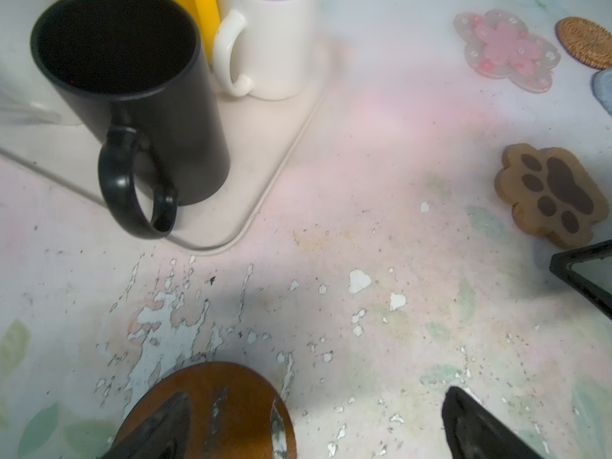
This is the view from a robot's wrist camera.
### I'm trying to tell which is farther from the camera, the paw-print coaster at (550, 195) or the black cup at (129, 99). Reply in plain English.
Looking at the paw-print coaster at (550, 195) and the black cup at (129, 99), the one further back is the paw-print coaster.

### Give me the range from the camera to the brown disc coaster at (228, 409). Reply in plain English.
From where the picture was taken, the brown disc coaster at (228, 409) is about 16.1 cm away.

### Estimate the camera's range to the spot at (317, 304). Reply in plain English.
In camera coordinates, the spot at (317, 304) has a depth of 20.2 cm.

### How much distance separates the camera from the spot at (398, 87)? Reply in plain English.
By my estimate, the spot at (398, 87) is 30.4 cm from the camera.

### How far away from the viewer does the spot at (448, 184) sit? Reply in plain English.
The distance from the camera to the spot at (448, 184) is 26.1 cm.

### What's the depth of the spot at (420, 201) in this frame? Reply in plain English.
The camera sees the spot at (420, 201) at a depth of 24.9 cm.

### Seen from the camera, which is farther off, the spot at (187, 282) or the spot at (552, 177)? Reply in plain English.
Of the two, the spot at (187, 282) and the spot at (552, 177), the farther is the spot at (552, 177).

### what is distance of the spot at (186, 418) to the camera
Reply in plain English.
Along the camera's viewing axis, the spot at (186, 418) is 8.8 cm out.

